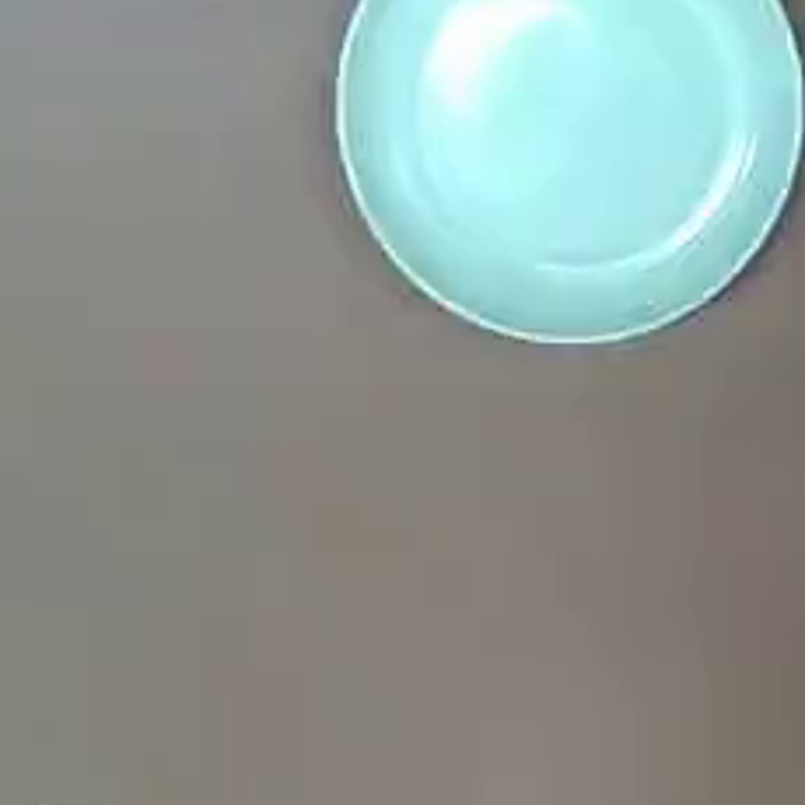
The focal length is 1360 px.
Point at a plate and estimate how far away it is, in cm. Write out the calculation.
Pixel: (568, 103)
Edge pixels: (334, 106), (803, 106)
Size in pixels = 803 - 334 = 469 px
Real size ≈ 20.3 cm
Depth = focal length × real size / size in pixels = 1360 × 20.3 / 469 = 58.9 cm
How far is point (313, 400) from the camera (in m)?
0.646
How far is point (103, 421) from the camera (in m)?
0.654
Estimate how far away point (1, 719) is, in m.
0.698
